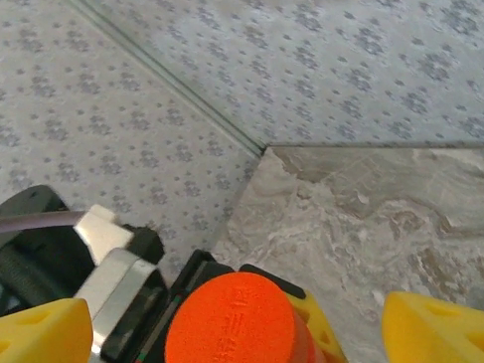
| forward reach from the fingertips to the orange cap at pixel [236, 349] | 2.3 centimetres |
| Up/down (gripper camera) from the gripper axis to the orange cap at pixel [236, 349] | down |
